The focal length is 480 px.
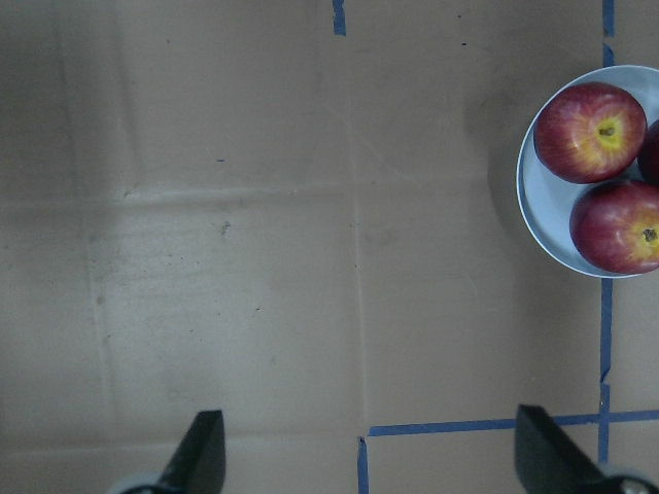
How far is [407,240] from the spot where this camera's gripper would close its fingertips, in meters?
0.29

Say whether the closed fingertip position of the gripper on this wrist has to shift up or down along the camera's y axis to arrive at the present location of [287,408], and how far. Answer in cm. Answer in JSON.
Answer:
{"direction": "down", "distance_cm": 9.8}

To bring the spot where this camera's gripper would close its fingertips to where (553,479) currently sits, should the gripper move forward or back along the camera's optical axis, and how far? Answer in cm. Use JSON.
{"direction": "back", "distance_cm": 4.1}

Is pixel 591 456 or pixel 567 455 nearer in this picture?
pixel 567 455

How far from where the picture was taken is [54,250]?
1.455 ft

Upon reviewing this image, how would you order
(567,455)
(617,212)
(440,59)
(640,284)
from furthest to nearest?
1. (640,284)
2. (440,59)
3. (617,212)
4. (567,455)

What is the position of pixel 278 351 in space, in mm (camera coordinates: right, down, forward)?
(-50, 98, 458)

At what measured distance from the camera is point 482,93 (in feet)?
1.39

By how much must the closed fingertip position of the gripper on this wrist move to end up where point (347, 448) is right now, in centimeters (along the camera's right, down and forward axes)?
(0.4, 13.9, 31.1)

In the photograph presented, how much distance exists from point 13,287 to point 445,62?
448 millimetres

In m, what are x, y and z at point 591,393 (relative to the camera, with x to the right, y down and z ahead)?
(0.253, 0.141, 0.463)

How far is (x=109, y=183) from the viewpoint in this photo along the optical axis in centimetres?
43.5

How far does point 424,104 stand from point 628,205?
18.4 cm

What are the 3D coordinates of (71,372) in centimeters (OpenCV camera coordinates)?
(-25.0, 11.9, 45.9)

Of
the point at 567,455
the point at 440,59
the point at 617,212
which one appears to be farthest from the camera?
the point at 440,59

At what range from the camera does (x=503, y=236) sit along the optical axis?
44.2 centimetres

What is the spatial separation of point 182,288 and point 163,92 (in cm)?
17.9

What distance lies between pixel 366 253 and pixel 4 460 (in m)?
0.41

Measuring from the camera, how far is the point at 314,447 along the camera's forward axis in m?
0.47

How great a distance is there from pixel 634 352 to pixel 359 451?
0.28 metres

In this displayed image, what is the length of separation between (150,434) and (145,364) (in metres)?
0.07

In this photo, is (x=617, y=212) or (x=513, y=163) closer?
(x=617, y=212)

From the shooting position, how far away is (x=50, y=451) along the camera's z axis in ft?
1.54

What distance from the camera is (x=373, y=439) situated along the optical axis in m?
0.47

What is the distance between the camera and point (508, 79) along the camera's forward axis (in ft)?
1.38

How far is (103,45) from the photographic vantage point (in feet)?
1.37

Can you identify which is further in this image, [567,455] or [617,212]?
[617,212]
